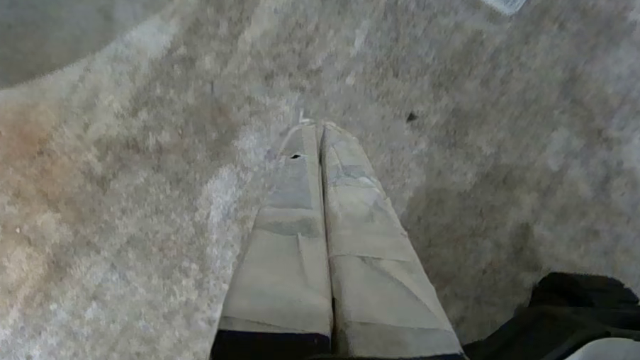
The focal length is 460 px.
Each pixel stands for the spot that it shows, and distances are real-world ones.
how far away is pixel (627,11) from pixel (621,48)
47 millimeters.

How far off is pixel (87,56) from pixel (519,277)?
610 millimeters.

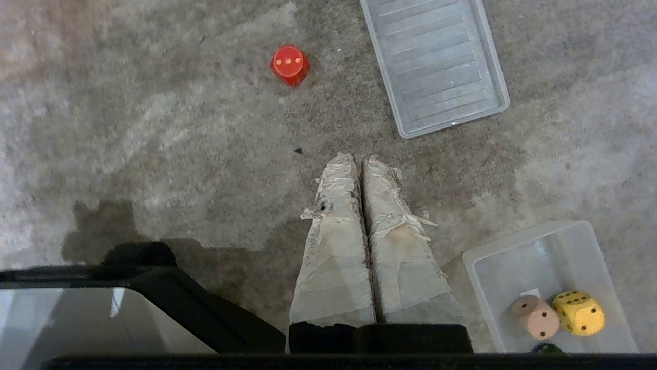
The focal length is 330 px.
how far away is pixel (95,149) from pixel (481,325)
732 millimeters.

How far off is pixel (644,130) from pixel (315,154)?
531 millimeters.

